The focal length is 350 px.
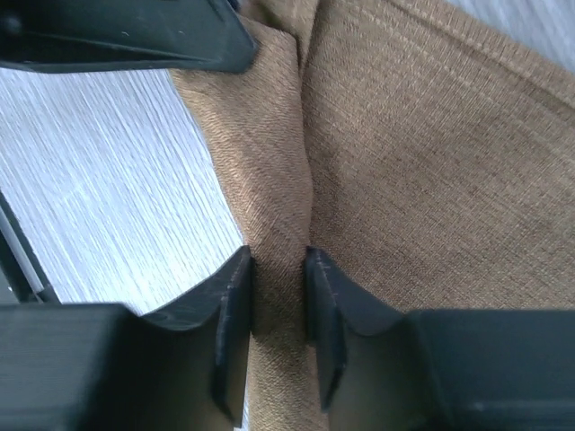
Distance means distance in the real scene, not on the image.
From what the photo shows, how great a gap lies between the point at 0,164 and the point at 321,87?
226mm

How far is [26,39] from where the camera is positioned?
0.330ft

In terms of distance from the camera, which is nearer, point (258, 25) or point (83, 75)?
point (258, 25)

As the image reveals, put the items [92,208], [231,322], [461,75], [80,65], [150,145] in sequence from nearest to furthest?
[231,322] → [80,65] → [461,75] → [150,145] → [92,208]

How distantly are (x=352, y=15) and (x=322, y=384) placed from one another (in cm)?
13.8

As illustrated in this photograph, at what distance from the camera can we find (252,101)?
13.7 centimetres

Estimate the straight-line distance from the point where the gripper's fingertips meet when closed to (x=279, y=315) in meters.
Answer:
0.028

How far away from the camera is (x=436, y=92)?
0.459ft

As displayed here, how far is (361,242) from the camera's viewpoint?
0.536 feet

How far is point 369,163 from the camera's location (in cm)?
15.4

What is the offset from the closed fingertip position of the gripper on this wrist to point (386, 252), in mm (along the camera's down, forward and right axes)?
(-1, 11, 47)

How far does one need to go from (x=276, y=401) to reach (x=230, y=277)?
0.057 m

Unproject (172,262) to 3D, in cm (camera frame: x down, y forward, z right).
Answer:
(2.8, 20.4, -6.8)

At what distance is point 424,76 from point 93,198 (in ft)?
0.638

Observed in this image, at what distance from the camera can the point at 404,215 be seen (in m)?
0.154

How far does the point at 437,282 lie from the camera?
6.12 inches

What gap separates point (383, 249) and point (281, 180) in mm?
59

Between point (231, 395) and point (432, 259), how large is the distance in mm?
107

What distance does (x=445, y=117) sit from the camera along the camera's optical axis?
140 mm

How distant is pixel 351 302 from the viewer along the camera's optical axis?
0.286 ft

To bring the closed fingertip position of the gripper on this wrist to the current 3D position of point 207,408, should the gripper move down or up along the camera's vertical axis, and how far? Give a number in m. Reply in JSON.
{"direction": "down", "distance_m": 0.020}

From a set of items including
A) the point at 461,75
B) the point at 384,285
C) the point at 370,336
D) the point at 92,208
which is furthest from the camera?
the point at 92,208

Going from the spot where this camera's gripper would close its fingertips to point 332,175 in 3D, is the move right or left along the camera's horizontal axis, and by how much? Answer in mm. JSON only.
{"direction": "right", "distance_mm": 23}

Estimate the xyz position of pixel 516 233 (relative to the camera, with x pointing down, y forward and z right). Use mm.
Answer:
(7, 141, 92)

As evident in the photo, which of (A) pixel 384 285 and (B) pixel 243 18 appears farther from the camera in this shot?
(A) pixel 384 285

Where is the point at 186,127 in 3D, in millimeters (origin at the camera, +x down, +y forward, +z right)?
(-46, 181, -53)

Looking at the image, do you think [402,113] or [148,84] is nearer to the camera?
[402,113]
